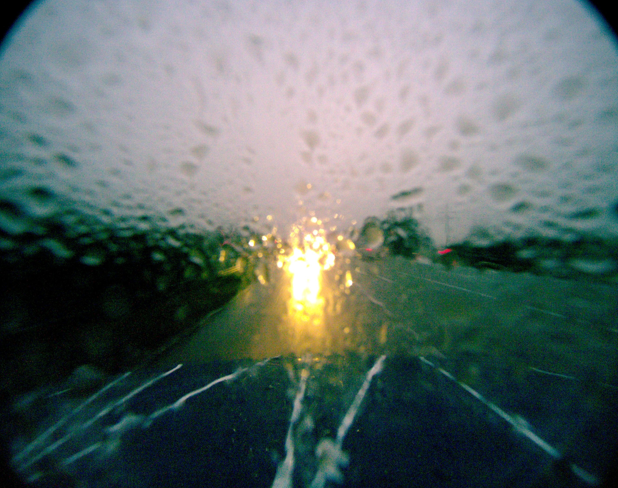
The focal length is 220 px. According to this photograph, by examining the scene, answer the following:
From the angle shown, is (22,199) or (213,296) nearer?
(213,296)

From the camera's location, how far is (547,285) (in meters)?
7.91

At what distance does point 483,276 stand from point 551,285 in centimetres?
248

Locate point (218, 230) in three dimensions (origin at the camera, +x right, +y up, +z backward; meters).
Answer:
(-8.34, 1.26, -20.01)

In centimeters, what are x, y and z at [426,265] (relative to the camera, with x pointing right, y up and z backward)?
(907, -163, -1670)

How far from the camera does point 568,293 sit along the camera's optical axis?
6653mm

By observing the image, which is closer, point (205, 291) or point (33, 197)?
point (205, 291)

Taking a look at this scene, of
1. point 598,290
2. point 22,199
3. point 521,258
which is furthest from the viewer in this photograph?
point 521,258

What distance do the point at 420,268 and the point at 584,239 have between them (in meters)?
24.9

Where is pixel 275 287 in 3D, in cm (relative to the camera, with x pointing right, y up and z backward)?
(-140, -178, -887)

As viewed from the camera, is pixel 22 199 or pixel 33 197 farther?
pixel 33 197

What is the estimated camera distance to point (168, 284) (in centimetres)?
932

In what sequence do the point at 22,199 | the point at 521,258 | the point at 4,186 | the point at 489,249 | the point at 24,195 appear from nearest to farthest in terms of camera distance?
the point at 22,199 < the point at 24,195 < the point at 4,186 < the point at 521,258 < the point at 489,249

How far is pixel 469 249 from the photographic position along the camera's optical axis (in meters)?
26.4

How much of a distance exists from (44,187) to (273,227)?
93.5ft

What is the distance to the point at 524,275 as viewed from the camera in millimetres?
9938

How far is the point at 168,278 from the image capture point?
9.81 m

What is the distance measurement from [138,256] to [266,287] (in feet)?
17.4

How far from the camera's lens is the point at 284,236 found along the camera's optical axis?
127ft

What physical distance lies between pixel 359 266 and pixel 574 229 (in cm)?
2690

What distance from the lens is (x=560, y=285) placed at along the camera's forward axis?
7.98 meters

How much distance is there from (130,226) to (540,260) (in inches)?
1323

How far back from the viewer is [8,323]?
4522 millimetres
